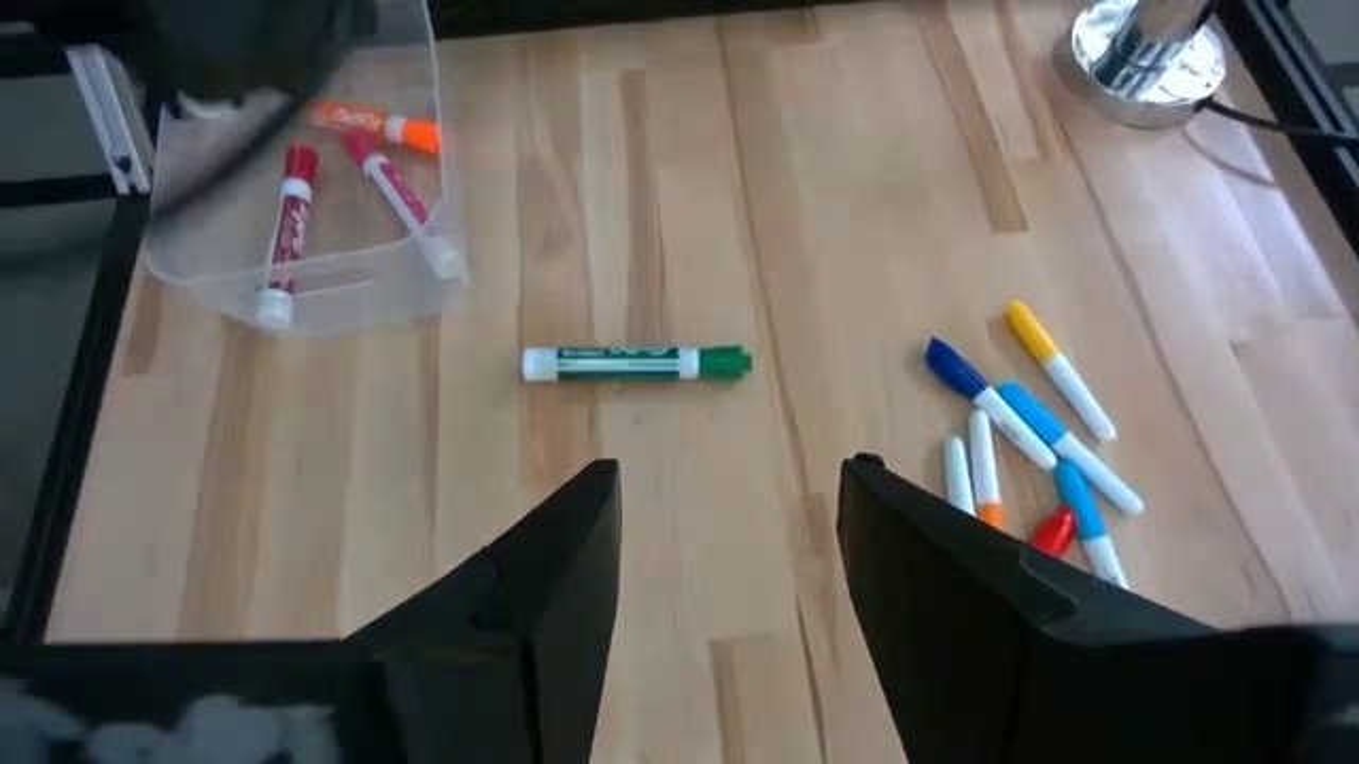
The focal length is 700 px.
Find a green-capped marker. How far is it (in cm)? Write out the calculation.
Location: (635, 363)
Endpoints: (521, 362), (752, 362)
Size in pixels = 752 - 521 = 231 px
Actual size ~ 12.3 cm
Distance = focal length * actual size / size in pixels = 700 * 12.3 / 231 = 37.3 cm
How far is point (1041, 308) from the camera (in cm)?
39.3
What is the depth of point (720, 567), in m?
0.340
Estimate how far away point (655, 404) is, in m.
0.374
